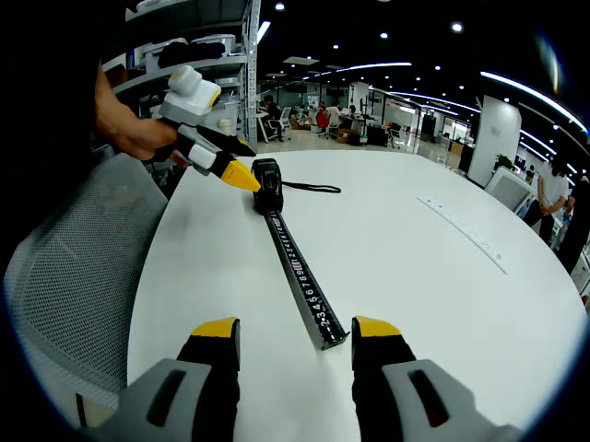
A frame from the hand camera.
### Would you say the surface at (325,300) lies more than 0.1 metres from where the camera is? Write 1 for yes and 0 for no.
1

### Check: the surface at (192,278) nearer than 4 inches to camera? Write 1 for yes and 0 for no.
0

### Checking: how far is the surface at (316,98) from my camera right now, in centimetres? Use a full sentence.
The surface at (316,98) sits 511.2 centimetres from the camera.

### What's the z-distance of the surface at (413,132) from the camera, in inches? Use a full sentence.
The depth of the surface at (413,132) is 188.0 inches.

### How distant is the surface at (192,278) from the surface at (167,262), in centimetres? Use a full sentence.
The distance of the surface at (167,262) from the surface at (192,278) is about 5.7 centimetres.

